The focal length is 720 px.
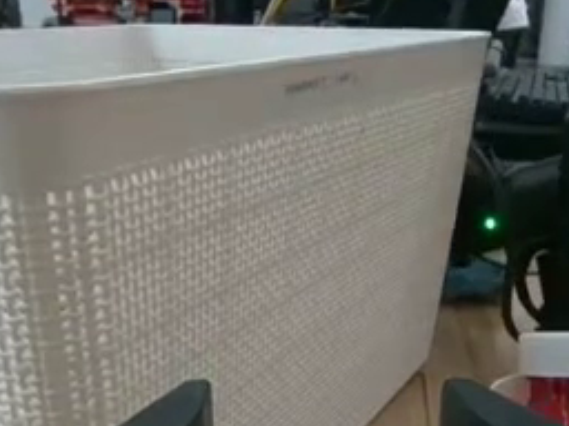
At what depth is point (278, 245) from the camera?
26.1 centimetres

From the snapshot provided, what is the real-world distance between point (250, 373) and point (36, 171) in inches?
5.13

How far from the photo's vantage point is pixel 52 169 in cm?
16.8

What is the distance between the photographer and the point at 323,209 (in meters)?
0.288

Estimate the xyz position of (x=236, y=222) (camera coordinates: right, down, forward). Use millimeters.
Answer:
(-16, 4, 233)

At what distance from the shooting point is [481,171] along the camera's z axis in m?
0.545

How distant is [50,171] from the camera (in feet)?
0.549

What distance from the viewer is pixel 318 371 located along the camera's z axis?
32.7cm

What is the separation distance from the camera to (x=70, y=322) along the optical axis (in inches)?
7.19

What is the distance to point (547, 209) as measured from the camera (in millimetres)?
494

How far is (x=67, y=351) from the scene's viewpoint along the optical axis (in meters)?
0.185

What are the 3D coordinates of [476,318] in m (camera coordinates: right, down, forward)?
(0.153, 0.085, 0.575)

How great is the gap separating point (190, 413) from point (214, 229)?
138 mm

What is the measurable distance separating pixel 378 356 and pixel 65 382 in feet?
0.780

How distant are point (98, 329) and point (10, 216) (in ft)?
0.137

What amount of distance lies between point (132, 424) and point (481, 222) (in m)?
0.487

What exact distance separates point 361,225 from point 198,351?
0.117m

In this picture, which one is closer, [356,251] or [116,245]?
[116,245]

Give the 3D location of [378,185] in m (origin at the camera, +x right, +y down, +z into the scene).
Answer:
(0.042, -0.012, 0.330)
